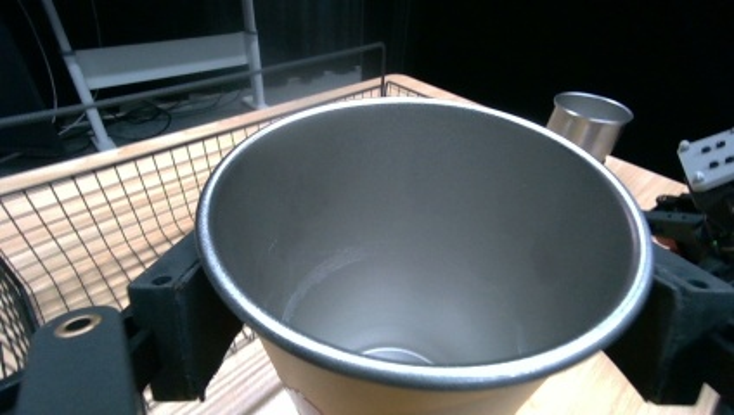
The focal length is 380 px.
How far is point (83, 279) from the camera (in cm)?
27.5
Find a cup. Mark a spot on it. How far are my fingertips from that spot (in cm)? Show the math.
Where the fingertips would meet: at (399, 232), depth ≈ 11.4 cm
Cup: at (582, 120), depth ≈ 36.9 cm
Forward = object depth − fingertip depth = 36.9 − 11.4 = 25.5 cm
Right of the fingertips ≈ 20.3 cm
Down from the fingertips ≈ -9.4 cm
Total distance = √(forward² + right² + down²) = √(25.5² + 20.3² + (-9.4)²) = 33.9 cm
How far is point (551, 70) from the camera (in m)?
1.109
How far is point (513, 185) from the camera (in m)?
0.098
